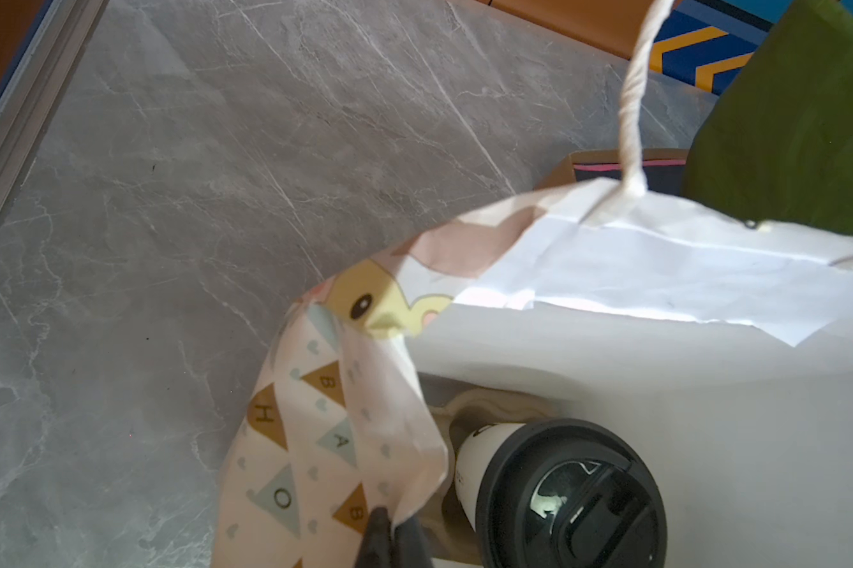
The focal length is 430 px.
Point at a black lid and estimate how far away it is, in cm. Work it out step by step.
Position in the image: (572, 536)
Edges: (478, 540), (664, 518)
Size in pixels = √((664 - 478)² + (540 - 518)²) = 187 px
Actual size ≈ 8.7 cm
Distance = focal length · actual size / size in pixels = 430 · 8.7 / 187 = 20.0 cm
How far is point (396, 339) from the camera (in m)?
0.089
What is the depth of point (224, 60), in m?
0.380
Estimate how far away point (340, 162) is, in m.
0.379
